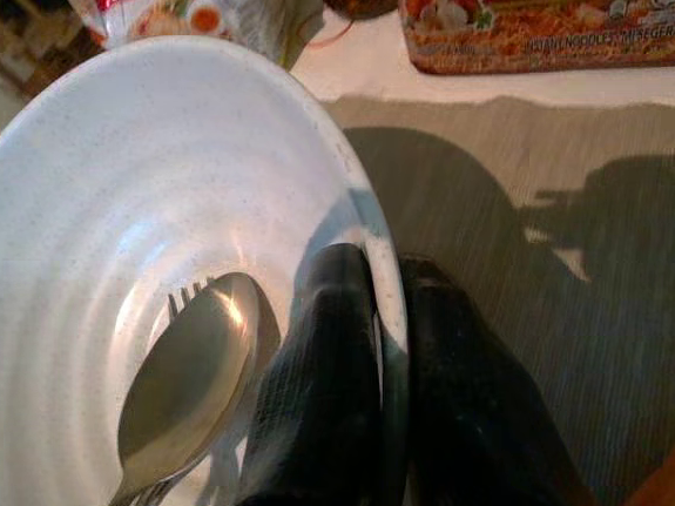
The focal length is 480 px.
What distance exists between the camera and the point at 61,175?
154 mm

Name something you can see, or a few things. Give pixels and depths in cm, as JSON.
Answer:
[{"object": "white bowl", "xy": [107, 218], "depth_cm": 16.4}]

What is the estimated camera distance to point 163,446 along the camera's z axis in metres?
0.134

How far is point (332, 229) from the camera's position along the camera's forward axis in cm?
11.7

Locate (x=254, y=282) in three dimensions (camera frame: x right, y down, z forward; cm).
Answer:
(-2.6, 0.9, 14.7)

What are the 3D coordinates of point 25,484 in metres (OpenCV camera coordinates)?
(-0.096, 0.071, 0.149)

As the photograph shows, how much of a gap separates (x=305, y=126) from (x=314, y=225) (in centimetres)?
3.5

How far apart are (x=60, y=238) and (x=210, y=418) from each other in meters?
0.086

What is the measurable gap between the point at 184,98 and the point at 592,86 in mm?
158

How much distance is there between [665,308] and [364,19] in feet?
0.718

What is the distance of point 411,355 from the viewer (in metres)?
0.071

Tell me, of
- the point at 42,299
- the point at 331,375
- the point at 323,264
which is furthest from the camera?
the point at 42,299

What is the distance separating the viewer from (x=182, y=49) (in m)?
0.115

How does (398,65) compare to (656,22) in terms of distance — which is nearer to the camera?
(656,22)

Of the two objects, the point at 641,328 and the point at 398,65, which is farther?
the point at 398,65

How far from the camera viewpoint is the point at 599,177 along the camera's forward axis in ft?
0.551

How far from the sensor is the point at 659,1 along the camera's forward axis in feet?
0.510

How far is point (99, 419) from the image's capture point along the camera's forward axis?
0.162 meters
